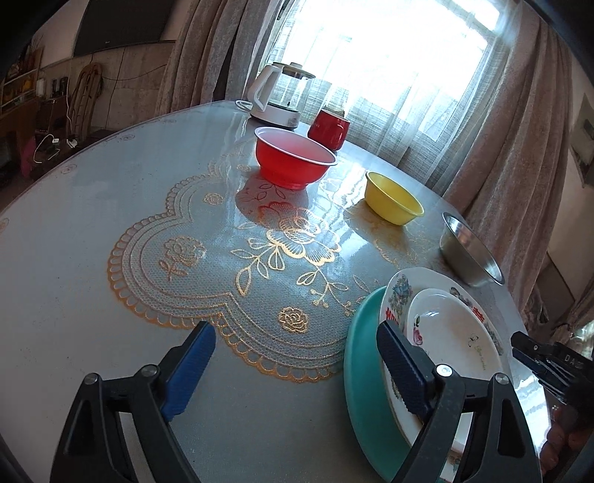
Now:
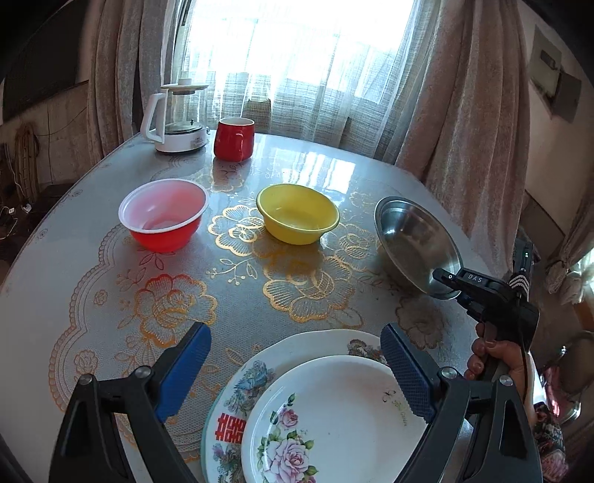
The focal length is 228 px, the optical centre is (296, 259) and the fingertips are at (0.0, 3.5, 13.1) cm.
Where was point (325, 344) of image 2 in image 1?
[437, 284]
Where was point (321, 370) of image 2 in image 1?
[438, 299]
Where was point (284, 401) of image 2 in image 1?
[415, 319]
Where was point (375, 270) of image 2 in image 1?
[441, 261]
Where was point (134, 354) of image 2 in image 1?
[259, 255]
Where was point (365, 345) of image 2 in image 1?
[459, 294]
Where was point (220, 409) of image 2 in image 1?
[386, 304]
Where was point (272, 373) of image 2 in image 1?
[411, 290]
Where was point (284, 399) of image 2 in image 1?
[417, 315]
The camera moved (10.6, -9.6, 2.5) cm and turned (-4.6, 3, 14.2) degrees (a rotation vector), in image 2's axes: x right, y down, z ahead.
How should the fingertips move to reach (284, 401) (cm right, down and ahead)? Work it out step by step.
In image 1: (415, 319)
Lens distortion: too large to triangulate
Depth: about 14.5 cm
Right of the camera: about -0.9 cm
Down from the camera: about 10.5 cm
Offset = (right, down, depth) - fingertips = (-0.9, 10.5, 14.5) - (0.0, 3.5, 13.1) = (-0.9, 7.0, 1.4) cm
Between the fingers? no
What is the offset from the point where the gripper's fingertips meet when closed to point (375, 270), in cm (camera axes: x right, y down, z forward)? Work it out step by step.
In image 1: (441, 261)
Lens distortion: too large to triangulate
Depth: about 30.8 cm
Right of the camera: about 11.2 cm
Down from the camera: about 1.6 cm
Offset = (right, down, depth) - fingertips = (11.2, 1.6, 30.8) - (0.0, 3.5, 13.1) = (11.2, -1.9, 17.7) cm
Between the fingers? no
